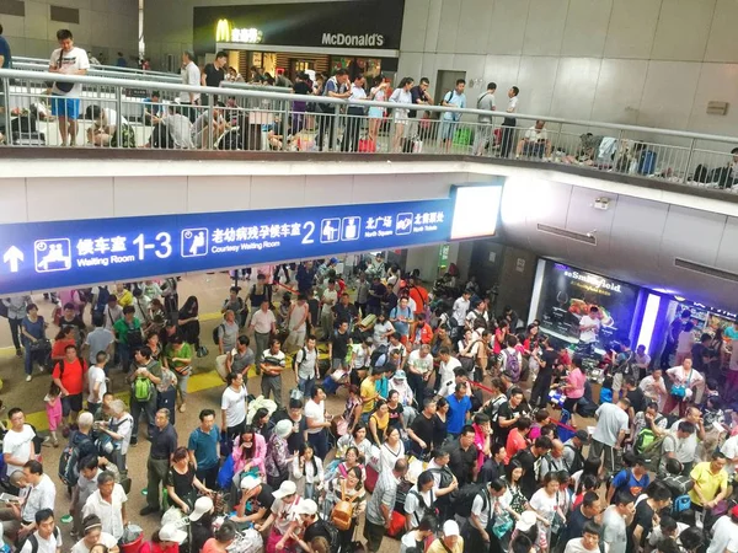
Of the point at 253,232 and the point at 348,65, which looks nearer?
the point at 253,232

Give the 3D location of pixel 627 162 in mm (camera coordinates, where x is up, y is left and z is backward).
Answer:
(2012, -4578, -11047)

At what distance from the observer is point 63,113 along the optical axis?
7371 millimetres

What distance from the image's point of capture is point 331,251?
980 cm

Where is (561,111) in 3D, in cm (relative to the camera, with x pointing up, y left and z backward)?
(400, -465, -1509)

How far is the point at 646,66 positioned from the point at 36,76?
11992 millimetres

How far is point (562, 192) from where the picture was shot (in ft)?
39.5

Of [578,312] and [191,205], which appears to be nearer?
[191,205]

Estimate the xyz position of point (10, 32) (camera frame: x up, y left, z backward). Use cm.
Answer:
(961, 1411, -2458)

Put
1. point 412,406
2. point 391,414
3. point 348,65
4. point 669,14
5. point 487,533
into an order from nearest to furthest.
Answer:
point 487,533, point 391,414, point 412,406, point 669,14, point 348,65

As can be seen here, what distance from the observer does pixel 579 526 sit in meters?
6.21

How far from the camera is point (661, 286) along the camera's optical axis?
11781 mm

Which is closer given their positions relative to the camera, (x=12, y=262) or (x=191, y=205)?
(x=12, y=262)

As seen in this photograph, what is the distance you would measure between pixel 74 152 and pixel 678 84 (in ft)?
38.5

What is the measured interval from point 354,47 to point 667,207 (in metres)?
12.7

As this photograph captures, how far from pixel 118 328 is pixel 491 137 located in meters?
7.55

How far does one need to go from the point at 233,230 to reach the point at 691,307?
385 inches

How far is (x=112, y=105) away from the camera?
984 cm

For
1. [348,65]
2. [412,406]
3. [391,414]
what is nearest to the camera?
[391,414]

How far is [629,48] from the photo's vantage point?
13680 mm

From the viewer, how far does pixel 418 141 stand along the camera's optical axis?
35.8 feet

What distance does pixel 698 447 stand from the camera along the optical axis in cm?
840

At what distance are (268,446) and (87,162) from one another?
3860 millimetres
